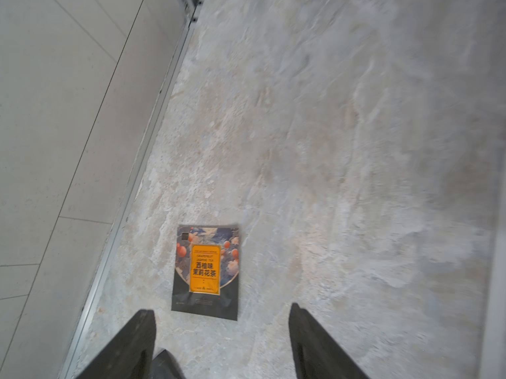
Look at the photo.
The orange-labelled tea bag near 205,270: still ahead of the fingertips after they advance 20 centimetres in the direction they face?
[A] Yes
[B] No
B

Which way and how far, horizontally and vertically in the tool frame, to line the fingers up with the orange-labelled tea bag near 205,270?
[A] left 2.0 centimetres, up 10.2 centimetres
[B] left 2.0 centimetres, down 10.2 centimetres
B

